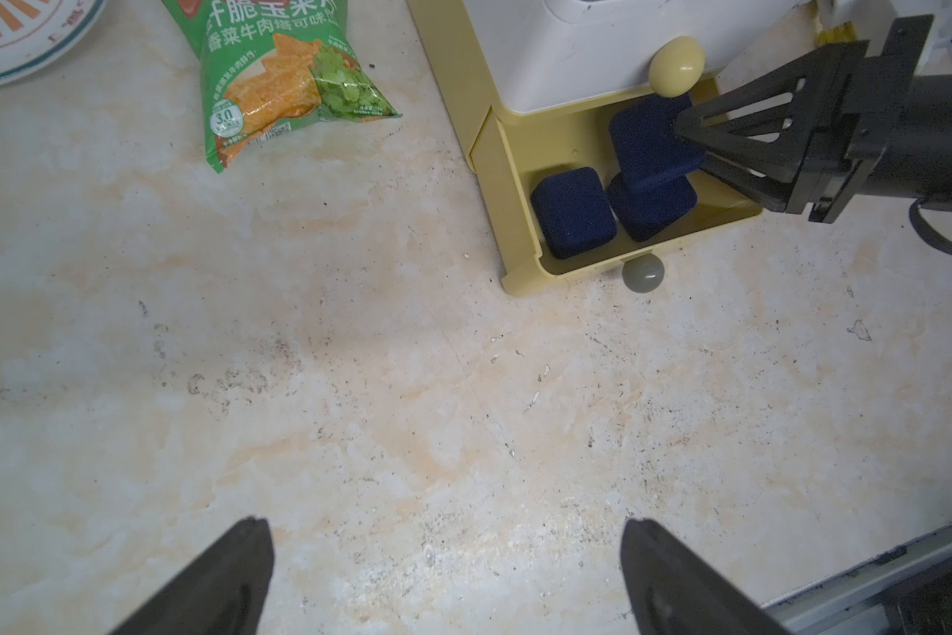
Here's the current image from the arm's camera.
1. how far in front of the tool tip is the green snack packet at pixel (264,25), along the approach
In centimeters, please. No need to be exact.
22 centimeters
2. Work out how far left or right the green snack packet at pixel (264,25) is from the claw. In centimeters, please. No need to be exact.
left by 10 centimeters
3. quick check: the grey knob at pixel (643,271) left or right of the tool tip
right
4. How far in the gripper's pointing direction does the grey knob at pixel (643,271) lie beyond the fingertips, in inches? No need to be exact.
8 inches
